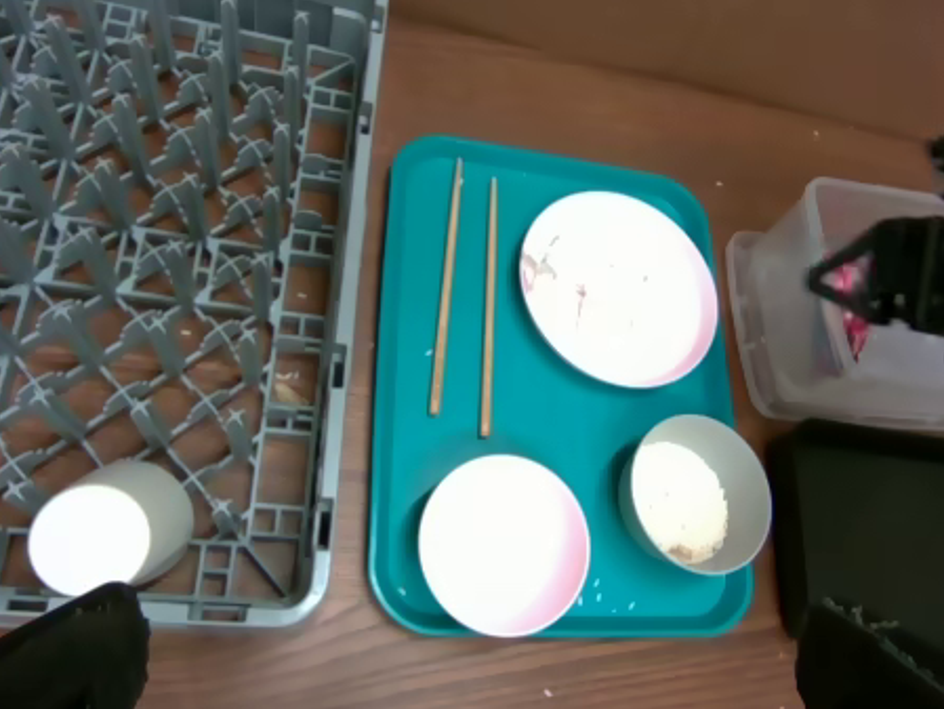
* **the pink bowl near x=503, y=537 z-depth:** 19 inches.
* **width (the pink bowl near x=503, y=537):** 5 inches.
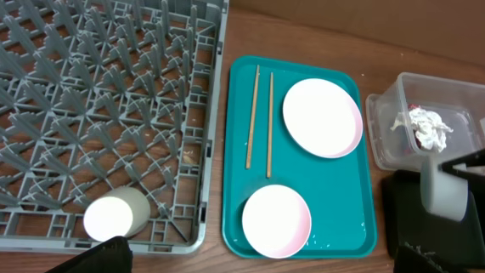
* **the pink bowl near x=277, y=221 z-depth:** 19 inches.
